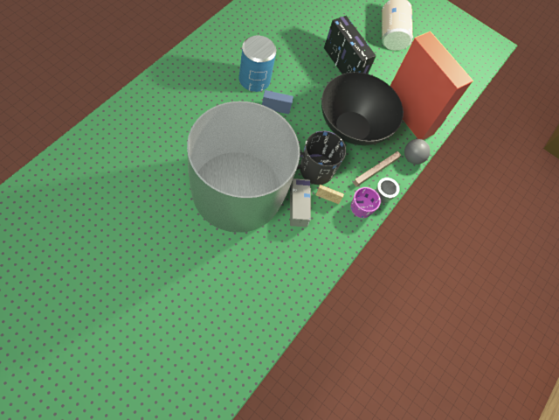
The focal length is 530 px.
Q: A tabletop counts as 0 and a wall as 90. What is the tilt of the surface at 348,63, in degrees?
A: 90 deg
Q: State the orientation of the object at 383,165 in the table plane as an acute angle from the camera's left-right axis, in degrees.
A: 38 deg
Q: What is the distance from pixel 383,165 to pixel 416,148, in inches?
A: 3.1 inches
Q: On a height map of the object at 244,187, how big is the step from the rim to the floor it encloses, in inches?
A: 6.6 inches
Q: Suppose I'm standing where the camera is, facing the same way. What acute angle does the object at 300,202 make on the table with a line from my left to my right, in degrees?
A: 89 deg
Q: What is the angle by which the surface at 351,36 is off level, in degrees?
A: 1 deg
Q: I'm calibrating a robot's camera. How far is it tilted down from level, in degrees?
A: 63 deg
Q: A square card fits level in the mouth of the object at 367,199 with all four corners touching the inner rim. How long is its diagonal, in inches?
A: 2.0 inches
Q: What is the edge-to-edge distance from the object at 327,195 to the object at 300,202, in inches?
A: 0.7 inches
